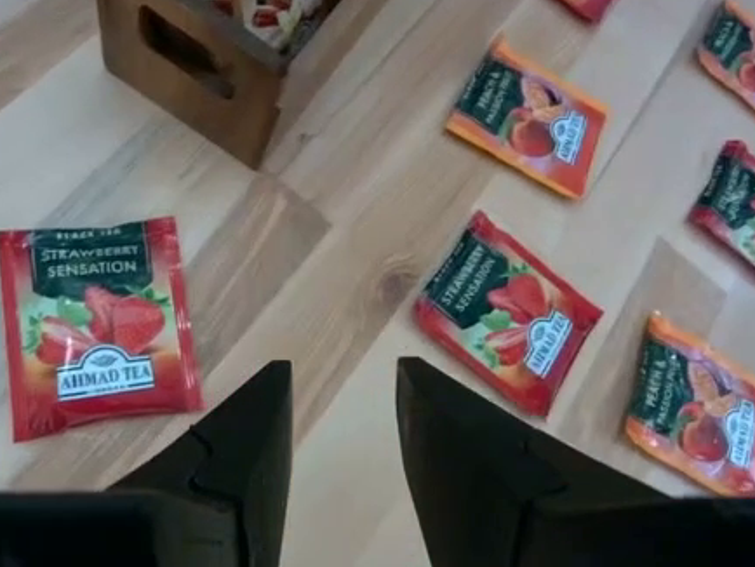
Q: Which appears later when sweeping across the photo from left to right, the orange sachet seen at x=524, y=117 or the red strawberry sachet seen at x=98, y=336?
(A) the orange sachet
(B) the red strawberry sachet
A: A
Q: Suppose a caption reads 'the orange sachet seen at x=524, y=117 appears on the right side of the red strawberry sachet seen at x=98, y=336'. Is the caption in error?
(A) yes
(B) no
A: B
